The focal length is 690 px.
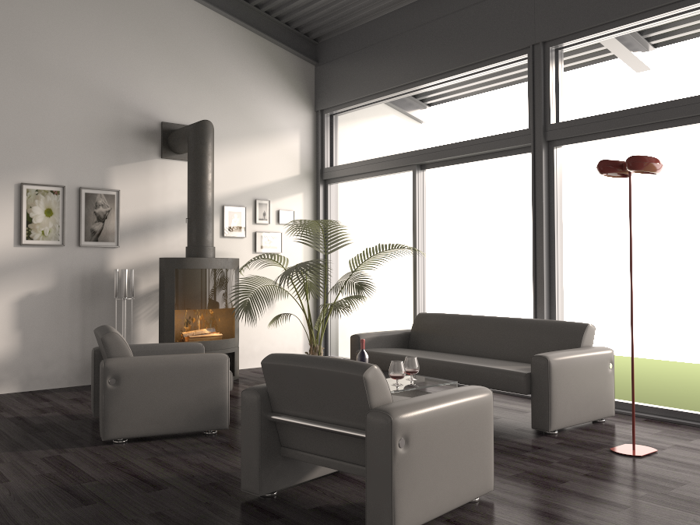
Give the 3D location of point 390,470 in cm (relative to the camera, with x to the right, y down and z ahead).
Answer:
(16, 84, 279)

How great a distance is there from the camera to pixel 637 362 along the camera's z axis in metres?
8.36

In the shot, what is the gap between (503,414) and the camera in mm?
5339

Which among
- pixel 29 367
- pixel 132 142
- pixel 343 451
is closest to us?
pixel 343 451

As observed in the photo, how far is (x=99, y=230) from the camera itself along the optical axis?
676 centimetres

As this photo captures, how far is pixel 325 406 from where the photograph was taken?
3.10 m

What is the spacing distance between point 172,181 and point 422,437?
512 centimetres

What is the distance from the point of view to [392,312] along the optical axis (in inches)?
365

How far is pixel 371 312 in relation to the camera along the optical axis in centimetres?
902

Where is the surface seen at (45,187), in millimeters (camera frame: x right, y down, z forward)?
(-2870, -708, 6440)

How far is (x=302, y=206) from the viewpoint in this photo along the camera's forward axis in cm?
834

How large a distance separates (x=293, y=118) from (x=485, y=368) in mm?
4448

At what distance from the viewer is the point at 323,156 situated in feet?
27.5

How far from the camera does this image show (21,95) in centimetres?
632

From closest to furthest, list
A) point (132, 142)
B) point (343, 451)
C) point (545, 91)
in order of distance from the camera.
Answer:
point (343, 451), point (545, 91), point (132, 142)

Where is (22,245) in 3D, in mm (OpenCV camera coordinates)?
(-3030, -155, 6321)

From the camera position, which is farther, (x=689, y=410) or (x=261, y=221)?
(x=261, y=221)

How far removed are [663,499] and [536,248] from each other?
291 cm

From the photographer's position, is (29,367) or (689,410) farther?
(29,367)

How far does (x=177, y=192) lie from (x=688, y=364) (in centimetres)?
616

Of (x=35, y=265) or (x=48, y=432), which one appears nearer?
(x=48, y=432)

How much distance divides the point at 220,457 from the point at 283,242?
4291 mm

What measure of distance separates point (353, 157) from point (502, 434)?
4.94 m
